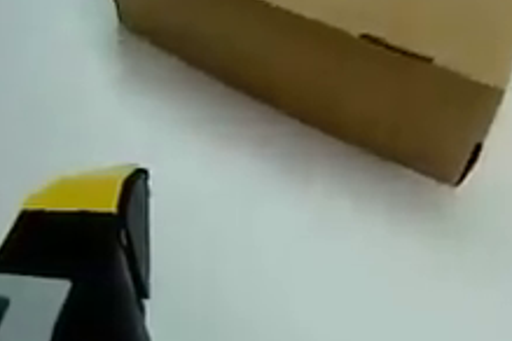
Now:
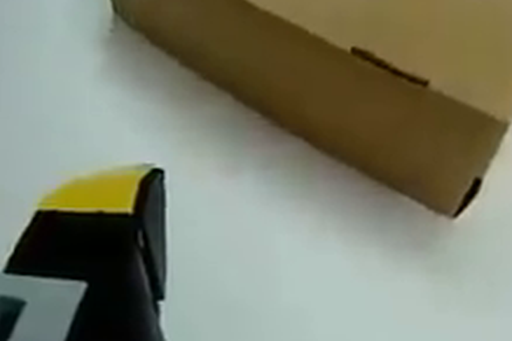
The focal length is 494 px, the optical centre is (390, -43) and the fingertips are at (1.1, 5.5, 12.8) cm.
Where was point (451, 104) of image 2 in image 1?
[452, 78]
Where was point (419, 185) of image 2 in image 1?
[421, 157]
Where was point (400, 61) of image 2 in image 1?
[405, 43]
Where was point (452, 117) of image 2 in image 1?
[450, 92]
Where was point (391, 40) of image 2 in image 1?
[389, 27]
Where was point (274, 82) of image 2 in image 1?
[279, 73]
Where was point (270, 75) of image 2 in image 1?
[275, 66]
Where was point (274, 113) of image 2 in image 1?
[276, 101]
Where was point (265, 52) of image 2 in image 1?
[272, 44]
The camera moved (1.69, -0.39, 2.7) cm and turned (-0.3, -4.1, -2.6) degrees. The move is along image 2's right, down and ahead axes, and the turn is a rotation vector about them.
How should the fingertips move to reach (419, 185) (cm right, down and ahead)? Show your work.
Match in image 1: (421, 157)
Lens distortion: large, but it has little effect on this depth
Without the rotation = (421, 157) rotated by (0.3, 4.1, 2.6) degrees = (447, 157)
Shift in x = 447 - 419 = 28 px
Pixels from centre = 447 - 390 = 57 px
Depth = (focal length × move right - pixels from centre × move ahead) / shift = (494 × 1.69 - 57 × 2.7) / 28 = (834.86 - 153.9) / 28 = 680.96 / 28 = 24.3 cm
Right of the camera ≈ 1.6 cm
Down from the camera ≈ 12.2 cm
From the fingertips = (right, down, depth) - fingertips = (1.6, 12.2, 24.3) - (1.1, 5.5, 12.8) = (0.5, 6.7, 11.5) cm
Is that point where the fingertips would close? no
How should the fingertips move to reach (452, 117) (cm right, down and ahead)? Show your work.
Match in image 1: (450, 92)
Lens distortion: small
Without the rotation = (450, 92) rotated by (0.3, 4.1, 2.6) degrees = (480, 94)
Shift in x = 480 - 452 = 28 px
Pixels from centre = 480 - 390 = 90 px
Depth = (focal length × move right - pixels from centre × move ahead) / shift = (494 × 1.69 - 90 × 2.7) / 28 = (834.86 - 243) / 28 = 591.86 / 28 = 21.1 cm
Right of the camera ≈ 2.8 cm
Down from the camera ≈ 7.2 cm
From the fingertips = (right, down, depth) - fingertips = (2.8, 7.2, 21.1) - (1.1, 5.5, 12.8) = (1.7, 1.7, 8.3) cm
Is that point where the fingertips would close? no
